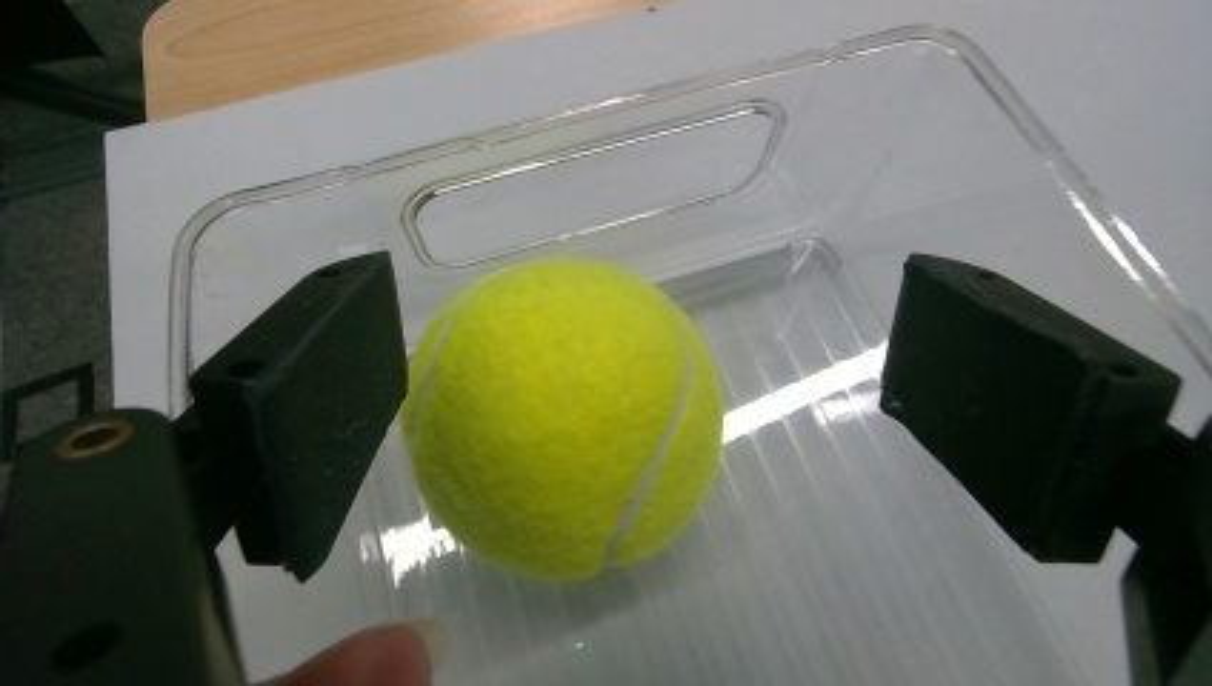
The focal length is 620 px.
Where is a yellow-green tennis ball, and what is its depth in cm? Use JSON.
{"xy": [564, 415], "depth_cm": 11.1}
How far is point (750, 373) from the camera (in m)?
0.178
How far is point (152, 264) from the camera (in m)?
0.192
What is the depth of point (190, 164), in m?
0.209
